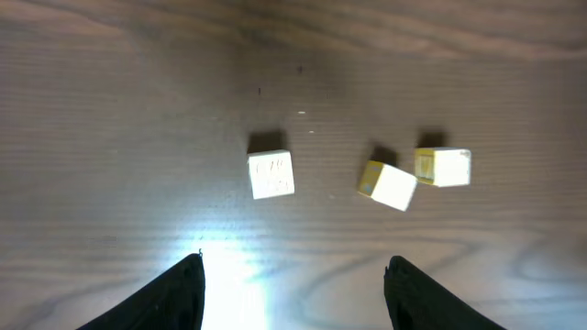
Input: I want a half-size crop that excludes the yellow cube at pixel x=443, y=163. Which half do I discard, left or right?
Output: right
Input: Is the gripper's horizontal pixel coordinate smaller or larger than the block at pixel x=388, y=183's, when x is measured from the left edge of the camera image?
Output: smaller
